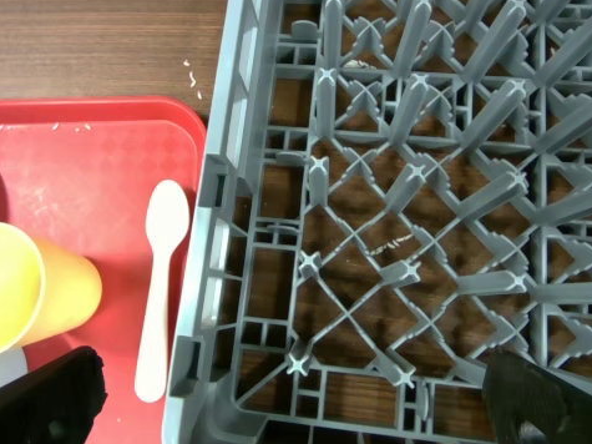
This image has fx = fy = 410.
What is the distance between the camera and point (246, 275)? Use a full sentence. The distance between the lens and point (246, 275) is 289 mm.
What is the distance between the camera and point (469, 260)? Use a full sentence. The distance between the lens and point (469, 260) is 295 mm.
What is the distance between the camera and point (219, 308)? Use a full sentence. The distance between the lens and point (219, 308) is 241 mm.
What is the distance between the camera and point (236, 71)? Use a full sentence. The distance between the lens and point (236, 71) is 229 mm.
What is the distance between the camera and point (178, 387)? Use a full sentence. The distance between the lens and point (178, 387) is 202 mm.
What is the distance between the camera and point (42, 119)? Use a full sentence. The distance between the lens and point (42, 119) is 333 mm.
